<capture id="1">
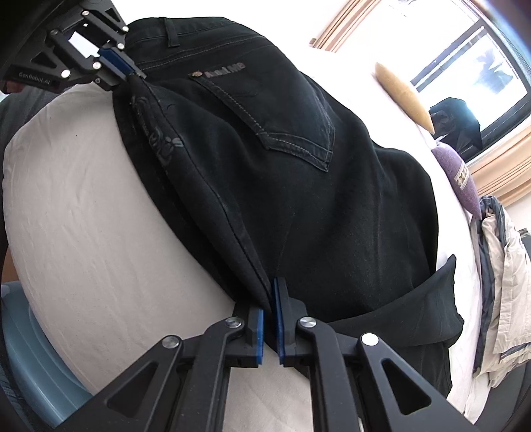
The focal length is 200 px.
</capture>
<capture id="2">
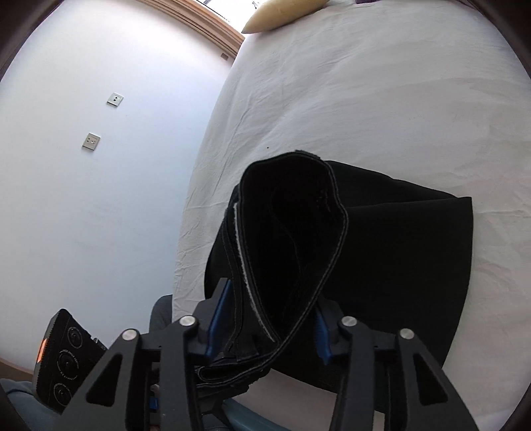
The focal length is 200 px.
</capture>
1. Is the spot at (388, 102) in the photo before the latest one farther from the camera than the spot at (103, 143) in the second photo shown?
No.
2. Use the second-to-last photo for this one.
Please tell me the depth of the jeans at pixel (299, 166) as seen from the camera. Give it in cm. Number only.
13.7
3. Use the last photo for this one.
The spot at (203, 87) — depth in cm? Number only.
138.7
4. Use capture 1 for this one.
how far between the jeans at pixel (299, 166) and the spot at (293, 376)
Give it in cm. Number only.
15.2
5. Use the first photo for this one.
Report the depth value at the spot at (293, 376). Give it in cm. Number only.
11.9
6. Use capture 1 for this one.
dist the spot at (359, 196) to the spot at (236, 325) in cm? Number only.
12.7
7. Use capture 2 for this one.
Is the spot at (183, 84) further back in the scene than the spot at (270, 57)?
Yes.
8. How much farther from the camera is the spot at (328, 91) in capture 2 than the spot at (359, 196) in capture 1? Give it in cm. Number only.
13.2
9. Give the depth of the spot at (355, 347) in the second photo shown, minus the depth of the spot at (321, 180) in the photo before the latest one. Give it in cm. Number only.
-8.3
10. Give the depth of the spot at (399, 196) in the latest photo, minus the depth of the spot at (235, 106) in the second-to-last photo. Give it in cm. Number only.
3.8
